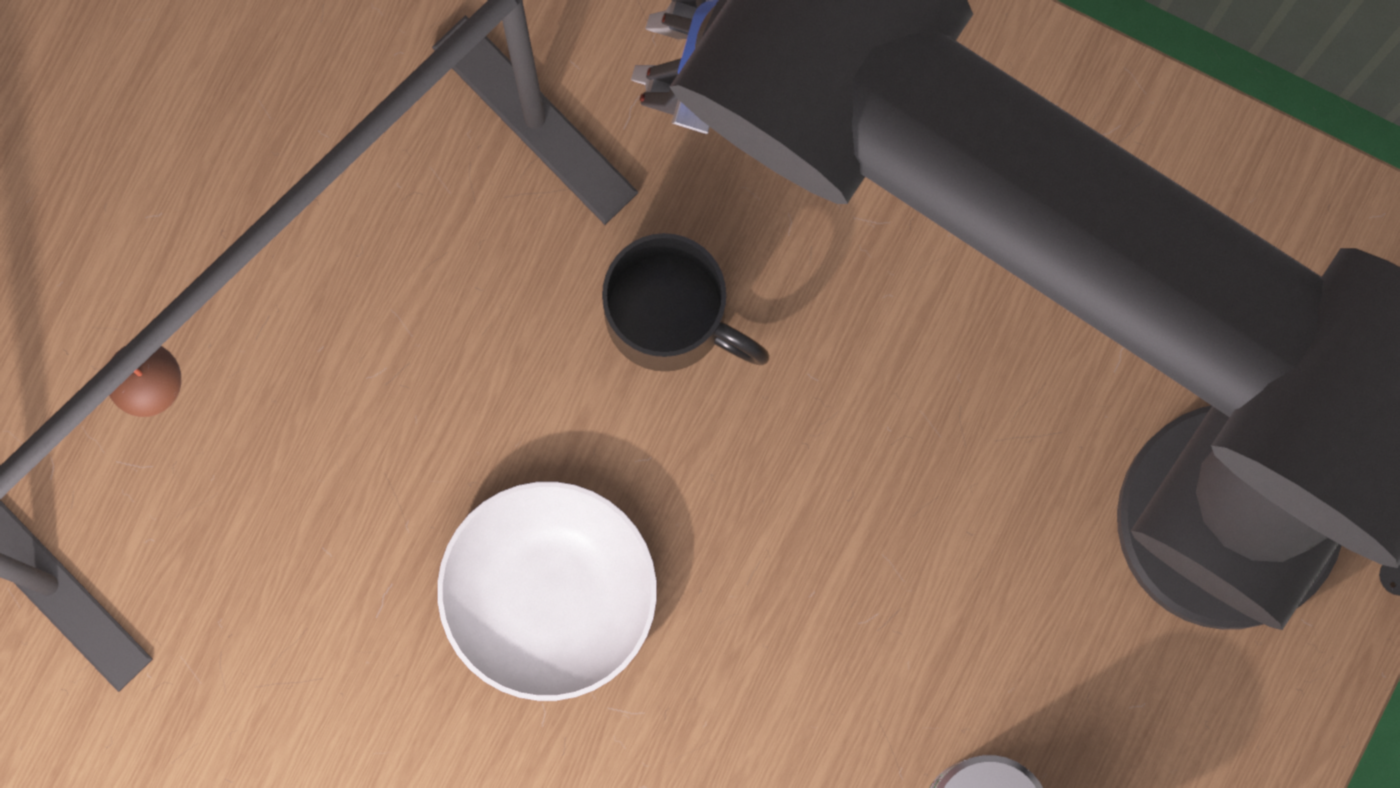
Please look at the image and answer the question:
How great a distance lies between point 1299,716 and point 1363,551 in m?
0.686

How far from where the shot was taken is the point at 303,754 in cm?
301.7

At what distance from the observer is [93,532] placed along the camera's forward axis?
9.941 ft

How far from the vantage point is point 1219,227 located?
234.2cm

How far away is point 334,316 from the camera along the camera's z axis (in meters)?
3.044

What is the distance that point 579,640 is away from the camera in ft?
9.909

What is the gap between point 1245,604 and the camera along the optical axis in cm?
285.1

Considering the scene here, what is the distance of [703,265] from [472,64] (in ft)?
0.656

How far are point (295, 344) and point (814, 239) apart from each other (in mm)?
340

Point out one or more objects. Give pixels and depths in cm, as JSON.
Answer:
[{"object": "mug", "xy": [670, 305], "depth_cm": 304.1}, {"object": "ball", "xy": [150, 386], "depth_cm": 265.1}]

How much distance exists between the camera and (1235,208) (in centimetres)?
305.2

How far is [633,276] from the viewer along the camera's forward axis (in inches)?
119.78

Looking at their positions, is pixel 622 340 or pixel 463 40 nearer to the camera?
pixel 463 40

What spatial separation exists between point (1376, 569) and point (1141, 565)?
6.20 inches

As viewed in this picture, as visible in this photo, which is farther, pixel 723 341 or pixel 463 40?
pixel 723 341

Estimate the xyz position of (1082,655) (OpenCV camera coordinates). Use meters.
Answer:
(0.244, 0.167, 3.024)

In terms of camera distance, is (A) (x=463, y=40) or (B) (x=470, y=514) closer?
(A) (x=463, y=40)

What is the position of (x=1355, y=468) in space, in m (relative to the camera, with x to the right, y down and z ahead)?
(0.315, 0.036, 2.280)
